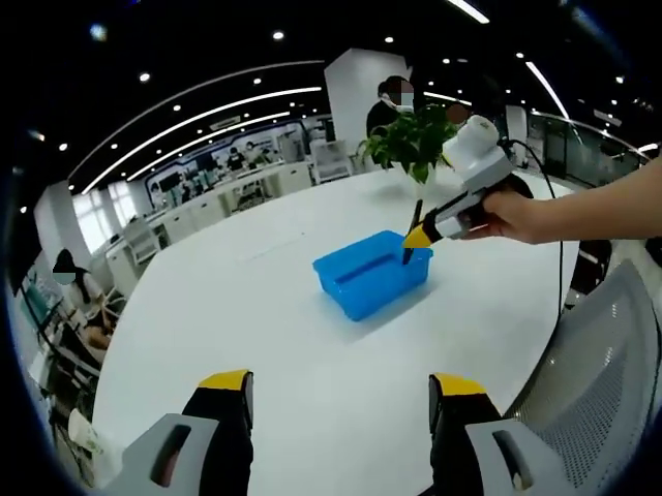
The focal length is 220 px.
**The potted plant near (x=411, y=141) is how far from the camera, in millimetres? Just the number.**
561

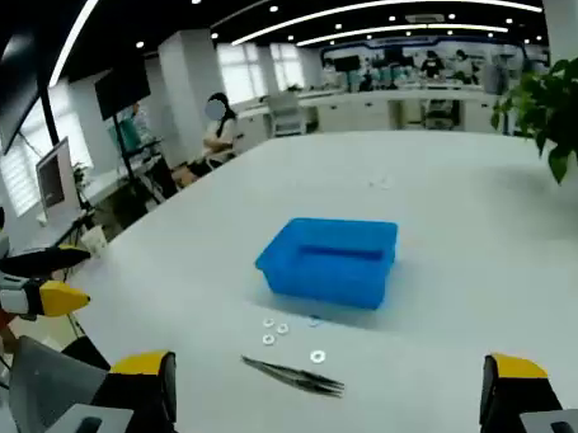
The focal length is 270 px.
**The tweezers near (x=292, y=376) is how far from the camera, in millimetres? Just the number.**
235

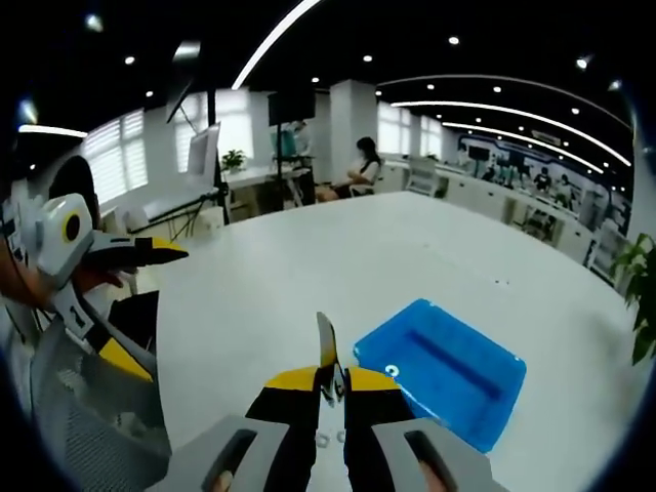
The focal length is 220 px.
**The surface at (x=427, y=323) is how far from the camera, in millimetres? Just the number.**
246

